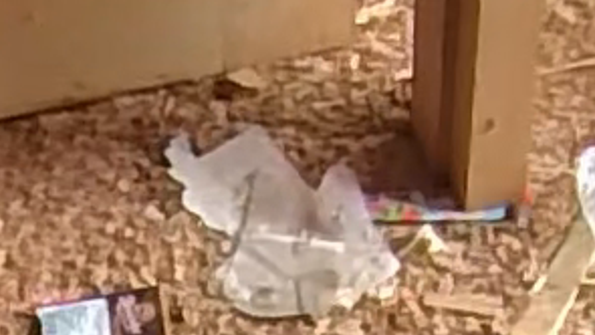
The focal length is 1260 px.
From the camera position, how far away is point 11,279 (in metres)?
0.843

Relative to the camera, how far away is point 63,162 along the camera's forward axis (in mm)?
899

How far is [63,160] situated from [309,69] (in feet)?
0.637

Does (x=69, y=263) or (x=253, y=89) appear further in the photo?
(x=253, y=89)

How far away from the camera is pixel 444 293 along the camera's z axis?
32.40 inches

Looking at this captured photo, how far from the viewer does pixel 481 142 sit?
83.6 centimetres

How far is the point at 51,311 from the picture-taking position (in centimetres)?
82.5

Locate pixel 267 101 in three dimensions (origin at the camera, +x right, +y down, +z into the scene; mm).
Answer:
(-22, -48, 933)

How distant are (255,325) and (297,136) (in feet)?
0.534

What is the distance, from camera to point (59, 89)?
0.918 meters

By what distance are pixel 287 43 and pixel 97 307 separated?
25.4 cm

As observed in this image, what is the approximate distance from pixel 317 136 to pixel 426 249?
0.130 meters

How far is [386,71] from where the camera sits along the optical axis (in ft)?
3.128

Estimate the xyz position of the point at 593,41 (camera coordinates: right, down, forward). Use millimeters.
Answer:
(232, -99, 979)

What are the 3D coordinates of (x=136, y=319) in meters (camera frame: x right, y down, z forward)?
(-0.104, 0.099, 0.819)

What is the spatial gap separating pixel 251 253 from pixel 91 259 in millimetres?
109

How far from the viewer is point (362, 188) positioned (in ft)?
2.886

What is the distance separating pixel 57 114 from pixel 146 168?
0.270 ft

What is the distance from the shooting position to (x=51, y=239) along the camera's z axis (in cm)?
86.4
